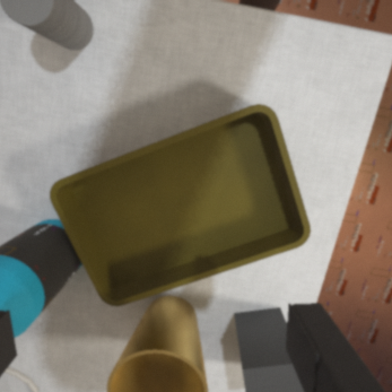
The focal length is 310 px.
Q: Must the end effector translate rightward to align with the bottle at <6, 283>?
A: Nope
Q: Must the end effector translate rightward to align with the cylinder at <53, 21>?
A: Nope
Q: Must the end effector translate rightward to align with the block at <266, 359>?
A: Yep
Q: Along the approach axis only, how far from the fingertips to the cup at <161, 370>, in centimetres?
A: 15.9 centimetres
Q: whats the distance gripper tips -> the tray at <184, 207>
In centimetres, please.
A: 19.2 centimetres
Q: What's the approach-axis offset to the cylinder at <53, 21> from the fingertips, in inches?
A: 5.2 inches
